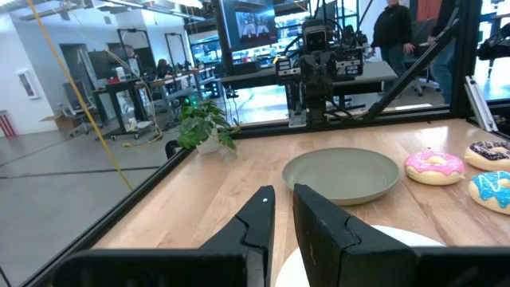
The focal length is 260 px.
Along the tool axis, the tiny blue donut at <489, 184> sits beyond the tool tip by 209 mm.
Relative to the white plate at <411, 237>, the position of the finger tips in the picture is higher.
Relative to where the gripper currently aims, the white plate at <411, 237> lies 166 mm to the right and 143 mm down.
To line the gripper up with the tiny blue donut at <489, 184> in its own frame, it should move 301 mm to the right and 110 mm down.
